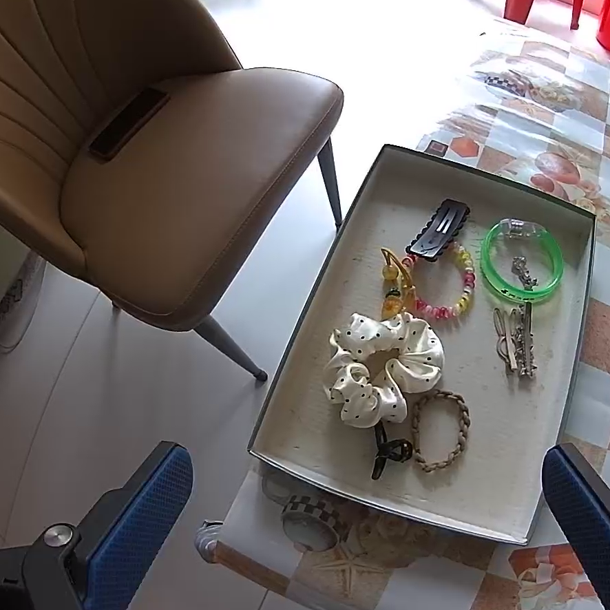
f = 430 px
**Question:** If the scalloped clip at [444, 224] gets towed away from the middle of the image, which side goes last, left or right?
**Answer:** left

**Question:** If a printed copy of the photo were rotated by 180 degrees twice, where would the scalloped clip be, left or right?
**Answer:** right

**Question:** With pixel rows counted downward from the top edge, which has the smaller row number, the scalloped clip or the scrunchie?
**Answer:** the scalloped clip

